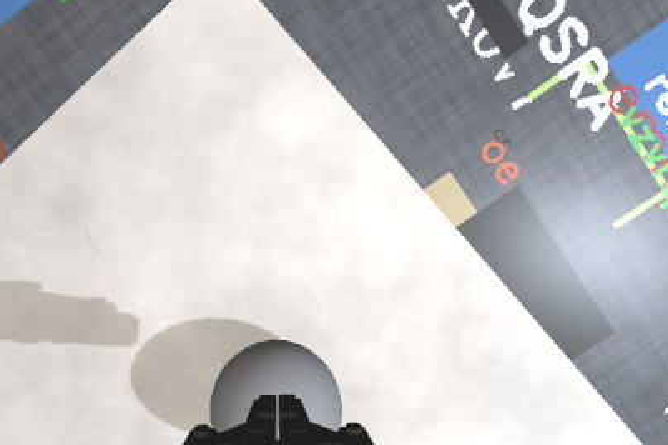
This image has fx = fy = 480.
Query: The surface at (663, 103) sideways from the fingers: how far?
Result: 17.7 centimeters right.
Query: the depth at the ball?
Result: 18.6 centimeters.
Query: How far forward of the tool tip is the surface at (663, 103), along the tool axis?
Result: 6.1 centimeters.
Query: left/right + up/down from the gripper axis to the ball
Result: 0.1 centimeters left, 0.3 centimeters up.
